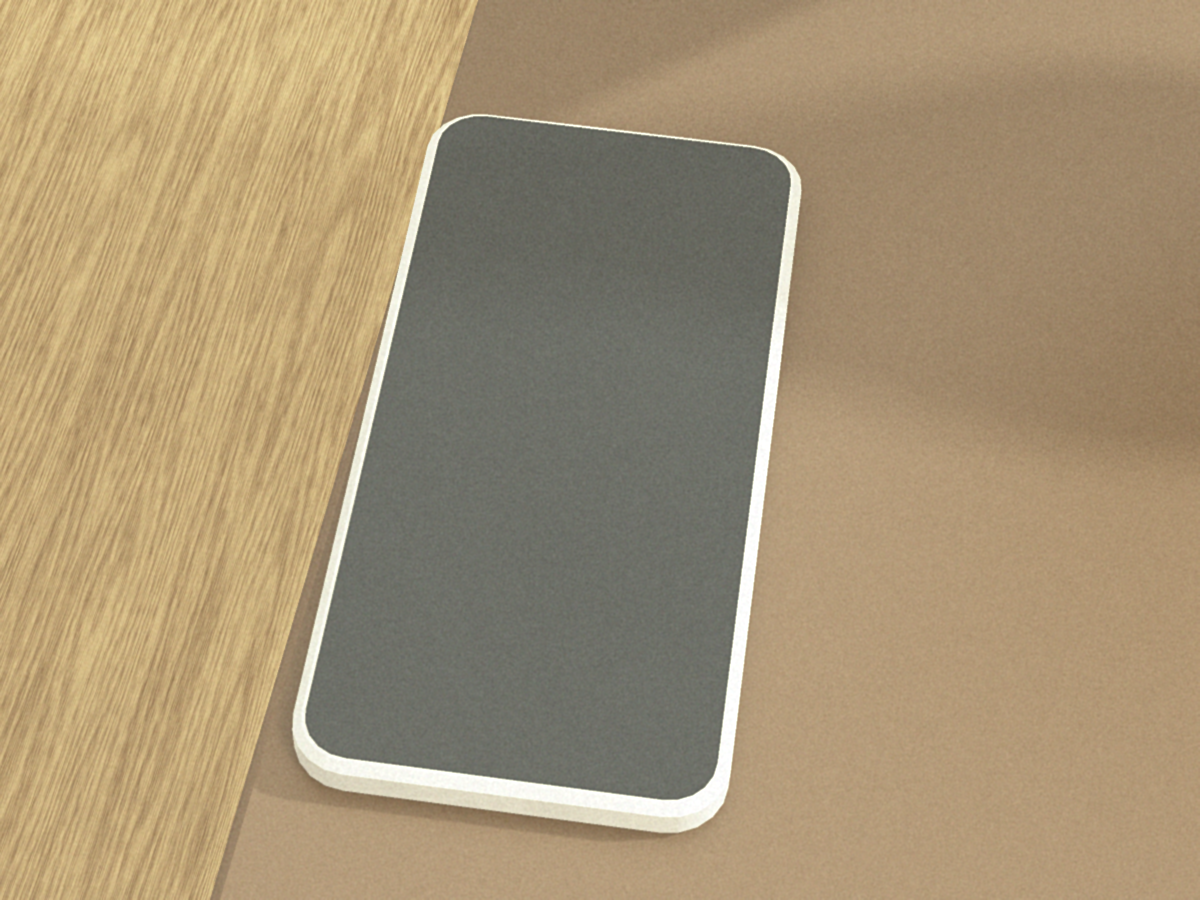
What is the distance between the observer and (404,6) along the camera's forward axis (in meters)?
1.86

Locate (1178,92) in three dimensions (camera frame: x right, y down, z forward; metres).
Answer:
(0.112, -0.069, 0.539)

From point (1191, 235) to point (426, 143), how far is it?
50.94 inches

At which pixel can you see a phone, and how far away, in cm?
(559, 480), 46.8 cm

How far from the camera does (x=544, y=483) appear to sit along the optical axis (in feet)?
1.53

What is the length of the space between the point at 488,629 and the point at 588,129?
113 mm

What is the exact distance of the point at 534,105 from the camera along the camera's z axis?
0.53 metres

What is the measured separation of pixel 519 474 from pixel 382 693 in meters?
0.05

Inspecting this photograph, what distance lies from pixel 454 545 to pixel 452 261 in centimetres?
6.2

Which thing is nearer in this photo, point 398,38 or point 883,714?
point 883,714

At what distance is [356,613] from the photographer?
450 millimetres

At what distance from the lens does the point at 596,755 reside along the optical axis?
43.5 centimetres

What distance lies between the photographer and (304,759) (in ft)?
1.44

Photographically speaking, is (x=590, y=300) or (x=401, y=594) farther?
(x=590, y=300)

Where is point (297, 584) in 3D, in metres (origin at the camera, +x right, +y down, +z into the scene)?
(-0.171, 0.076, 1.572)

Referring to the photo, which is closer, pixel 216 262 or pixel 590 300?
pixel 590 300

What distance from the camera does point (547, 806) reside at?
43.3cm

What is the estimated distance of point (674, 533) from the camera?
46.2 cm
